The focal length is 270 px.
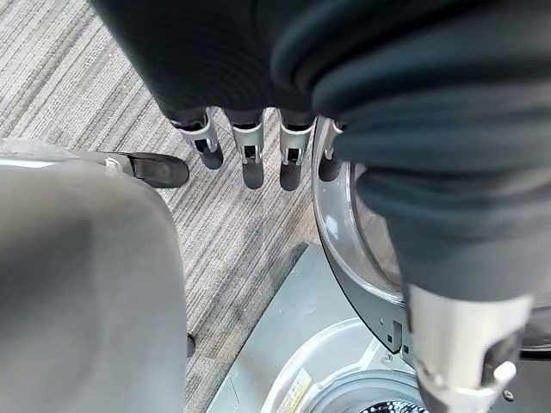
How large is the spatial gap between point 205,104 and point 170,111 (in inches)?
0.83

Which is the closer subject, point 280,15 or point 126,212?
point 280,15

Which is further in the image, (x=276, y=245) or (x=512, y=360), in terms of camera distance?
(x=276, y=245)

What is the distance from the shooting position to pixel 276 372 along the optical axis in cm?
50.5

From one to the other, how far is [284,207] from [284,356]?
32.8 centimetres

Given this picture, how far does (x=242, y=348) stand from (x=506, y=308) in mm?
647

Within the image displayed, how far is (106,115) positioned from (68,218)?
479mm

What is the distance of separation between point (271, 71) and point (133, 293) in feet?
0.476

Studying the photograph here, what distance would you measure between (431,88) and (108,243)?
164 millimetres

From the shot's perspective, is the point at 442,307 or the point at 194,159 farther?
the point at 194,159

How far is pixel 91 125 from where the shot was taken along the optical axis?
49.9 cm

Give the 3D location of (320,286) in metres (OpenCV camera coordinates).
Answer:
(0.080, 0.130, 0.546)

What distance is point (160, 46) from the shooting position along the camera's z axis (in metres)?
0.063

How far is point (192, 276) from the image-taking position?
60.0cm

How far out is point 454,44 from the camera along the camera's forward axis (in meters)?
0.040

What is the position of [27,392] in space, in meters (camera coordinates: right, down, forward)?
(-0.095, 0.064, 0.098)

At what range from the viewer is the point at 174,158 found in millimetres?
540

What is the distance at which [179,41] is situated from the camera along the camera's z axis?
61 mm

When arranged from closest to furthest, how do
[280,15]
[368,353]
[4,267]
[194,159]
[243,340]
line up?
1. [280,15]
2. [4,267]
3. [368,353]
4. [194,159]
5. [243,340]

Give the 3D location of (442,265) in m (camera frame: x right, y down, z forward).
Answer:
(0.037, 0.010, 0.062)

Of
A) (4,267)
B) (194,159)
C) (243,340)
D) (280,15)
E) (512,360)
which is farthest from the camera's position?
(243,340)

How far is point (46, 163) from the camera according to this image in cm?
15.9

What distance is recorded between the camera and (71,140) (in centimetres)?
49.2
